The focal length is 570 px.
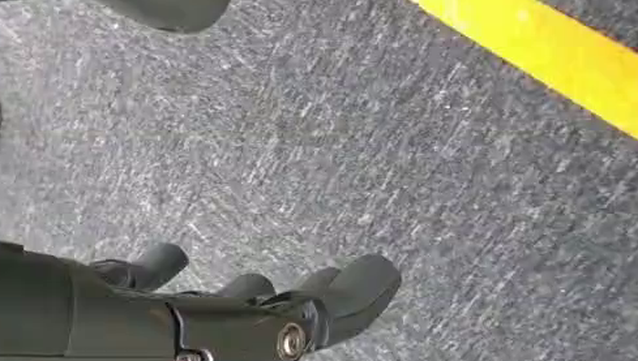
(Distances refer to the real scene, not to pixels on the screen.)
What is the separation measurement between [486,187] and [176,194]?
44.1 cm

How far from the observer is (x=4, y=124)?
1.02 m

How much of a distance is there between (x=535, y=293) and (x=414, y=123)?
0.689ft

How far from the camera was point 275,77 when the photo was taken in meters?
0.69

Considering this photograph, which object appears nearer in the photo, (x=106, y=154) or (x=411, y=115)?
(x=411, y=115)

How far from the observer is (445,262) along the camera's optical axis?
0.64 m

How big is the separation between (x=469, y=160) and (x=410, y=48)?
0.426 ft

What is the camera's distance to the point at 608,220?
1.798ft

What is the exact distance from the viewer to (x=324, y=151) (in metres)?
0.68

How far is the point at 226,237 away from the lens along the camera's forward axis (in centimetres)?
79.4

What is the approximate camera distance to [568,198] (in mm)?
561

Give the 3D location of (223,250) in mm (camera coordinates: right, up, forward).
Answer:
(-139, -101, 803)

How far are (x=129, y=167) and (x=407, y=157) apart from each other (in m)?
0.46

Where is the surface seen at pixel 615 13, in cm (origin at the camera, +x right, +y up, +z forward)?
(24.5, 14.0, 50.7)

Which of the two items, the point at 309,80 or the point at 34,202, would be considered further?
the point at 34,202

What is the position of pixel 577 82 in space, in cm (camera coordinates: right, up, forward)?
(22.6, 8.7, 53.3)

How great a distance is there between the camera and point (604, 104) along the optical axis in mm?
527

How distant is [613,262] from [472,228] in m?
0.13

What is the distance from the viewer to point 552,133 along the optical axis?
55.4 cm

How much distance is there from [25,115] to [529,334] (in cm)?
88.1

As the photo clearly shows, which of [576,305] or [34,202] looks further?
[34,202]
